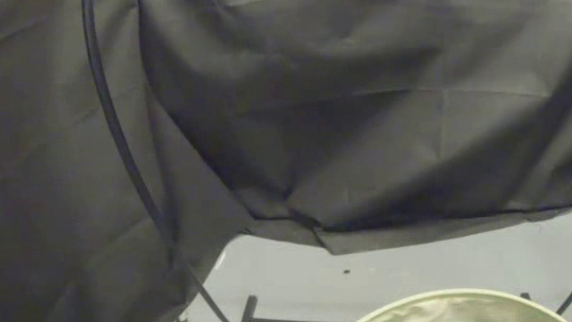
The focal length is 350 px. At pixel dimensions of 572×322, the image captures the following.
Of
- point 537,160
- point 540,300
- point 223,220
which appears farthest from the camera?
point 223,220

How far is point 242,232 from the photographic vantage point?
142.7cm

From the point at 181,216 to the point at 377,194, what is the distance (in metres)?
0.707

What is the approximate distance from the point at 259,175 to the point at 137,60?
625 millimetres

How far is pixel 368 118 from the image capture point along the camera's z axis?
0.991m

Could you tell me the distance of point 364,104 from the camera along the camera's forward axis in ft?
3.176

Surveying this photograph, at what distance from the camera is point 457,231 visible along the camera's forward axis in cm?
108.9

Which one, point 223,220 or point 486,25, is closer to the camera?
point 486,25

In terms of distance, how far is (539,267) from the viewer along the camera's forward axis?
0.838 metres

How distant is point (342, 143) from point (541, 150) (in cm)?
70.7

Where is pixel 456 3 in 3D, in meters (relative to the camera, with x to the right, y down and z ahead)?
(0.420, -0.519, 0.760)

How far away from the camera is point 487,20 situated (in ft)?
2.493

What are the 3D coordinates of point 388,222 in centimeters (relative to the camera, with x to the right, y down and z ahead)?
(37.7, 25.9, 118.8)

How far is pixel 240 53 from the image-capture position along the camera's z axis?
95.1 cm

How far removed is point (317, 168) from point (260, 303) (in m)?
0.568

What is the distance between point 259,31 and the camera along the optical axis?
0.906 meters

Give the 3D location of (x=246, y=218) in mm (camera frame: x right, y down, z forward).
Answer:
(-173, 270, 1422)

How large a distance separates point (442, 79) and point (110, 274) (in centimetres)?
116.5

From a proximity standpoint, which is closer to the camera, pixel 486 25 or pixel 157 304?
pixel 486 25

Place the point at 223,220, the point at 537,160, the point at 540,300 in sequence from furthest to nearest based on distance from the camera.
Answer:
the point at 223,220
the point at 537,160
the point at 540,300

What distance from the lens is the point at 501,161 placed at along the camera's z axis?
966 mm

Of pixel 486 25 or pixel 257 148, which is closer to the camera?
pixel 486 25

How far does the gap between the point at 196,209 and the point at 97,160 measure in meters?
0.459
